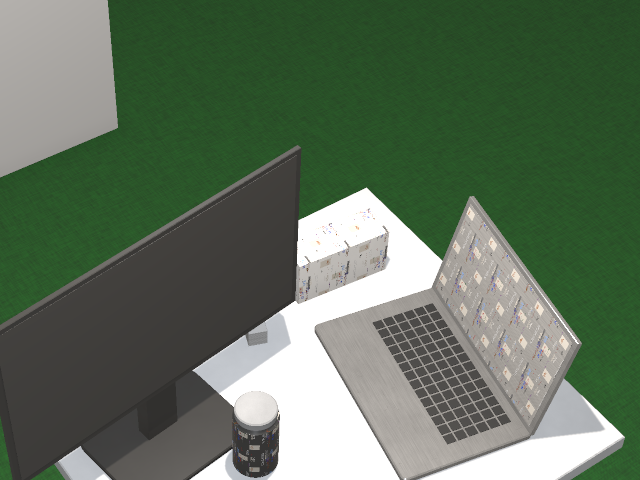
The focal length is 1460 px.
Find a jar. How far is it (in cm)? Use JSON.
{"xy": [255, 434], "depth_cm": 209.1}
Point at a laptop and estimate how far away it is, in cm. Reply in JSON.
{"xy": [455, 356], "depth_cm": 233.6}
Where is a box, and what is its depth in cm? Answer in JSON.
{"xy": [340, 254], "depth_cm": 238.4}
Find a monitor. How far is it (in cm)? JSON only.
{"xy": [151, 337], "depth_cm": 202.7}
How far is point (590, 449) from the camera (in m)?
2.234
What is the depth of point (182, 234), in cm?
194.1
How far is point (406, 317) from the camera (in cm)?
238.9
